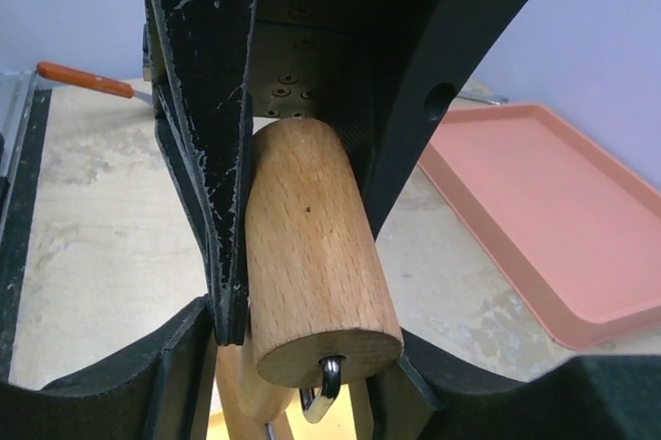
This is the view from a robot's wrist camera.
To fit around the wooden roller near (321, 308), the fingers should spread 3 centimeters.
From the look of it, the wooden roller near (321, 308) is 8 centimeters from the camera.
